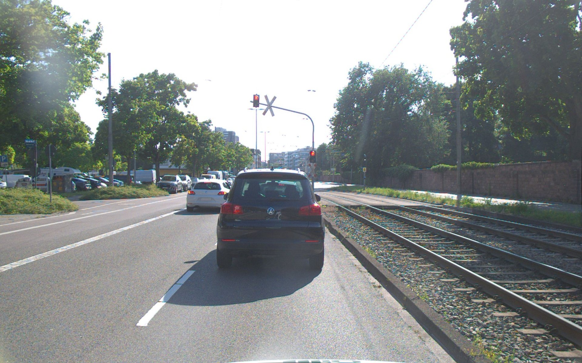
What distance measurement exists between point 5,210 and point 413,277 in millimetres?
19443

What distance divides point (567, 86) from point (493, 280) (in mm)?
17558

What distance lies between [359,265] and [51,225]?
1183cm

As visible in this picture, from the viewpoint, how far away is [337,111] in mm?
76247

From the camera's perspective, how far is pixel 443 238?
504 inches

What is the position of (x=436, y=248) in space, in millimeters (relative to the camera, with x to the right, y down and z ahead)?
(3195, 1530, 11145)

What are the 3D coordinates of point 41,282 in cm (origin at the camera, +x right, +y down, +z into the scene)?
(-367, 142, 704)

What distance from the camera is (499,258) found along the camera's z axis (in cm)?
971

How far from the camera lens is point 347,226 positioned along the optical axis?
15698 mm

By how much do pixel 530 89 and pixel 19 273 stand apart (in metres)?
20.7

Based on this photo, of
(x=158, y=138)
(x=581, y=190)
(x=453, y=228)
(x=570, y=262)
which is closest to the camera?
(x=570, y=262)

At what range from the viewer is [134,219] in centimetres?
1773

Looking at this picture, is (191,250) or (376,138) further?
(376,138)

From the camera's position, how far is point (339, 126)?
76143 mm

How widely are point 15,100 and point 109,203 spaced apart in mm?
10161

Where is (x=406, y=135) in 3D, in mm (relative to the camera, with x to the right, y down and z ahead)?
(15085, -5573, 67043)

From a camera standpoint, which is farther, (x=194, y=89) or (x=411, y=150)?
(x=411, y=150)

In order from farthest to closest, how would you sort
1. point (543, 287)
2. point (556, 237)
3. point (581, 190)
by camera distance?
1. point (581, 190)
2. point (556, 237)
3. point (543, 287)

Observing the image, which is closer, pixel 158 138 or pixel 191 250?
pixel 191 250

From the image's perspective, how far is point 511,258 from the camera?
949 cm

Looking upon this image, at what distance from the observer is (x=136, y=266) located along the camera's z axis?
27.2 ft

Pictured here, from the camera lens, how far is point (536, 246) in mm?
11383

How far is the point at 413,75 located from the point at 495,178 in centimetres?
4190
